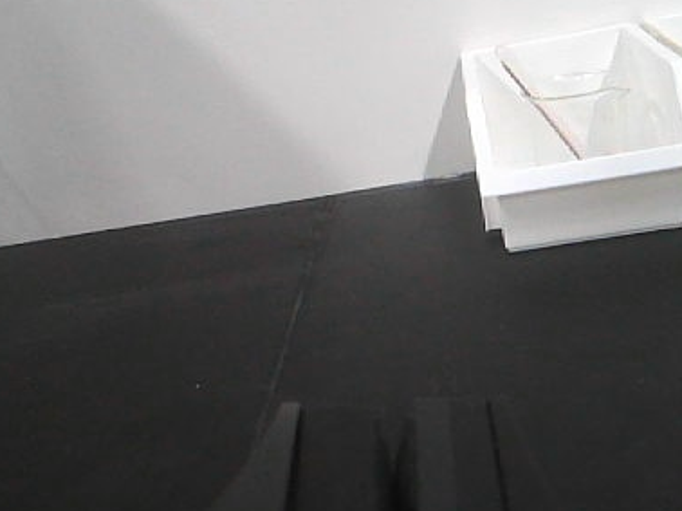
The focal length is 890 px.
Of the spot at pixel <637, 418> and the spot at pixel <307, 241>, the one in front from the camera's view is the spot at pixel <637, 418>.
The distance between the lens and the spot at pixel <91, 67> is 83.1 centimetres.
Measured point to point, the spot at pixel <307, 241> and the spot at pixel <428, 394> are 28.9 centimetres apart.
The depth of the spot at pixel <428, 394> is 48.8 centimetres.
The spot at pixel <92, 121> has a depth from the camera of 85.1 centimetres.
